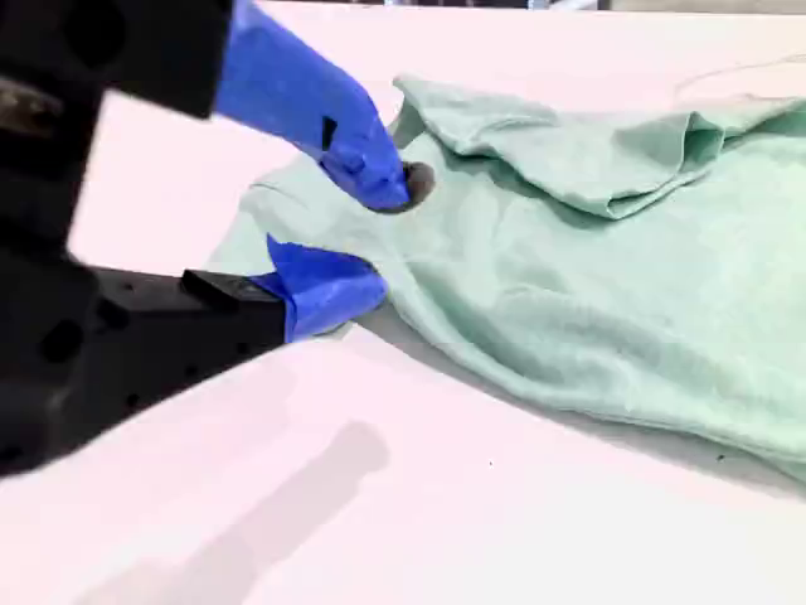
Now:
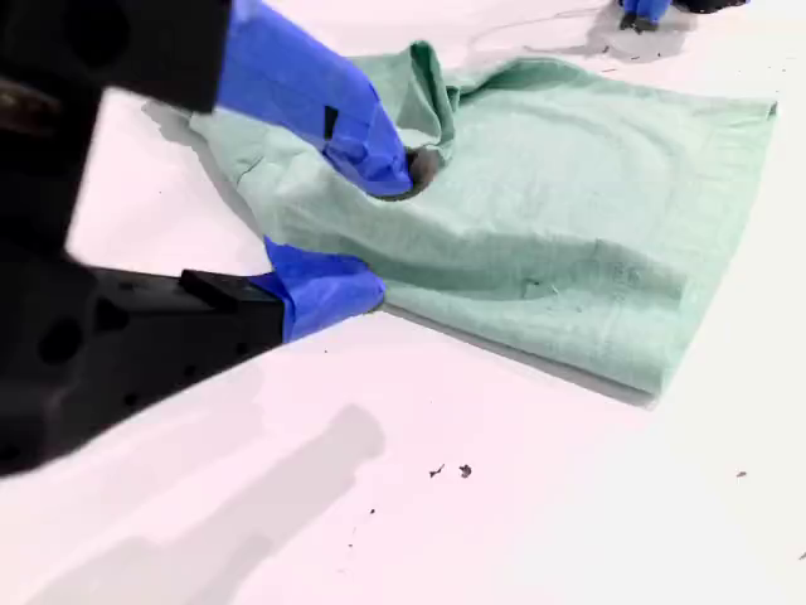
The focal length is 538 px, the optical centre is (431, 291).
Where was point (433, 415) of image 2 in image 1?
[636, 573]
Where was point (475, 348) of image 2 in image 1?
[694, 478]
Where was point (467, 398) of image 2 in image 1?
[686, 557]
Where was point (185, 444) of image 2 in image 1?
[330, 543]
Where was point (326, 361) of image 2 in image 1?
[494, 460]
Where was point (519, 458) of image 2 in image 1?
out of view
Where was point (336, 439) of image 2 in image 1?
[503, 579]
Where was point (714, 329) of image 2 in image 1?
out of view
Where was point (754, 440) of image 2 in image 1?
out of view
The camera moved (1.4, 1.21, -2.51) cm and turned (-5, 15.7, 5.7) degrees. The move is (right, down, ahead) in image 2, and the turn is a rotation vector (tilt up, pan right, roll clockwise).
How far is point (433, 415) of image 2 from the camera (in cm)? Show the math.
Same point in image 1: (636, 573)
Lens distortion: too large to triangulate
Estimated depth ≈ 15.2 cm
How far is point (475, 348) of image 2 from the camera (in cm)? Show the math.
Same point in image 1: (694, 478)
Lens distortion: too large to triangulate
Estimated depth ≈ 17.2 cm
